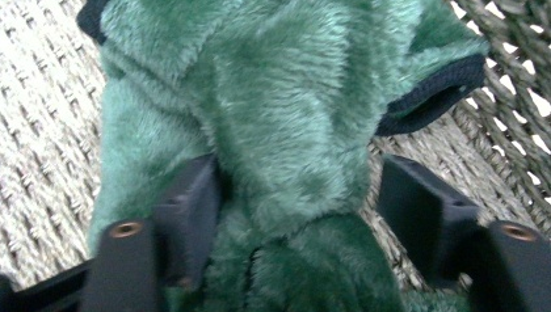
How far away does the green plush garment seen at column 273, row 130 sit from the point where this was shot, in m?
0.088

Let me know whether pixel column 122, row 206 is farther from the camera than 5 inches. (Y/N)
N

